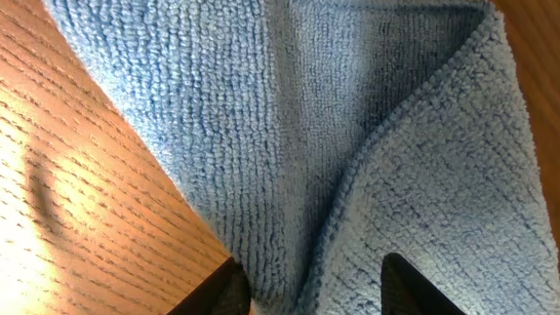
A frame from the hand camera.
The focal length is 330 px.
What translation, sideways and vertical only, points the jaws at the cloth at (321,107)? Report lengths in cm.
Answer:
right by 0.3 centimeters / up by 4.1 centimeters
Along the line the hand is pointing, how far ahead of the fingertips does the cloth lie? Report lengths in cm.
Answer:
3.4 centimeters
